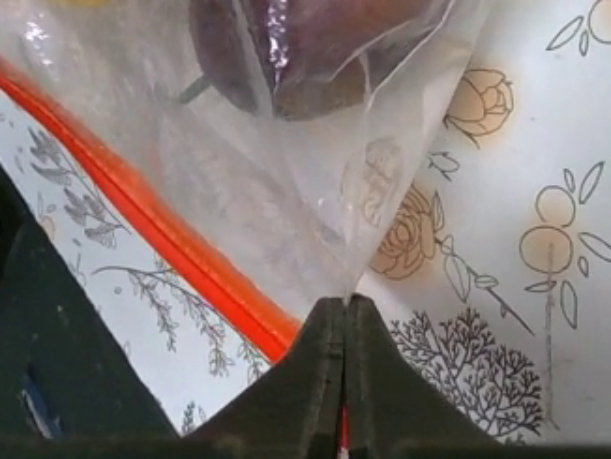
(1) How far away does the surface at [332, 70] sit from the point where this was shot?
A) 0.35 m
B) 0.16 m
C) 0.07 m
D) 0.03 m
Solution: B
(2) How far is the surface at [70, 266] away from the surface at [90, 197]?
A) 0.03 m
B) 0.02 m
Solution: A
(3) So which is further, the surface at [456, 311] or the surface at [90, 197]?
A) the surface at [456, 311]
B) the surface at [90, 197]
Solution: B
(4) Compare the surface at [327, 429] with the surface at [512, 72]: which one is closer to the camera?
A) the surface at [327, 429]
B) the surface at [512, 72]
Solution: A
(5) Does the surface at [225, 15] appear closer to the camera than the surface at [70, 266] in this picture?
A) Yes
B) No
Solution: A
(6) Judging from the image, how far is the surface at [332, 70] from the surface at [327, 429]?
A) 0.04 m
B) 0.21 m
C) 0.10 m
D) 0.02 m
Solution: C
